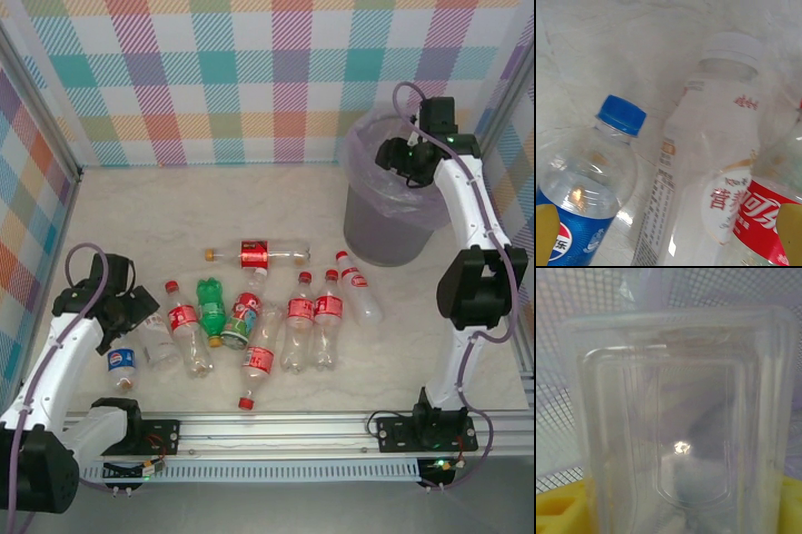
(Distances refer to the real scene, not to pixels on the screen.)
<question>Between the spot at pixel column 782, row 481 and the spot at pixel column 788, row 500, how far is it?</question>
<answer>roughly 1.2 centimetres</answer>
<question>Between the spot at pixel column 779, row 507 and the spot at pixel column 792, row 521, how far is it?</question>
<answer>roughly 0.8 centimetres</answer>
<question>Between the spot at pixel column 581, row 523 and the spot at pixel column 777, row 500, how far is it?</question>
<answer>roughly 6.4 centimetres</answer>
<question>Determine whether the spot at pixel column 792, row 521 is located at a distance greater than 5 centimetres from the camera.</question>
<answer>Yes.</answer>
<question>I'd like the distance from the camera to the spot at pixel column 779, row 507.</question>
<answer>Its depth is about 7.0 centimetres.</answer>
<question>Compute the depth of the spot at pixel column 782, row 481 in camera coordinates.</question>
<answer>Somewhere near 7.6 centimetres.</answer>
